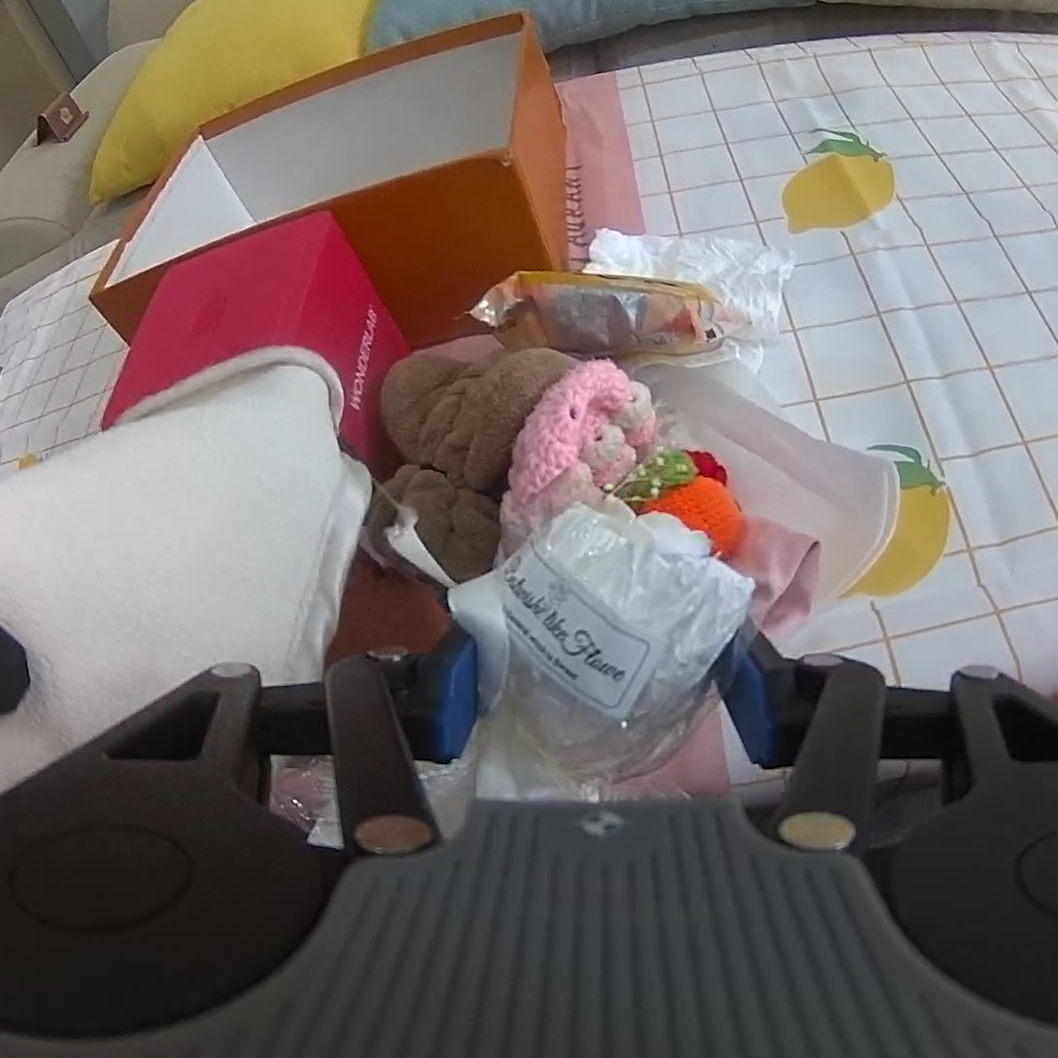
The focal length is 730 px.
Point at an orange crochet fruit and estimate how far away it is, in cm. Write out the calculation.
Pixel: (701, 503)
Opposite edges: (668, 491), (742, 532)
Apparent size = √((742 - 668)² + (532 - 491)²) = 85 px
Real size ≈ 3.4 cm
Distance = focal length × real size / apparent size = 730 × 3.4 / 85 = 29.2 cm
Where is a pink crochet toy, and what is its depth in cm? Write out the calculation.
Pixel: (589, 429)
Opposite edges: (502, 522), (636, 382)
Apparent size = √((636 - 502)² + (522 - 382)²) = 194 px
Real size ≈ 7.6 cm
Distance = focal length × real size / apparent size = 730 × 7.6 / 194 = 28.6 cm
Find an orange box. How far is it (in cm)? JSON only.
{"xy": [434, 142], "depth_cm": 51.4}
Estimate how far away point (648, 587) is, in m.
0.115
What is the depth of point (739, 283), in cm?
36.8
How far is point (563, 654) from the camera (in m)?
0.115
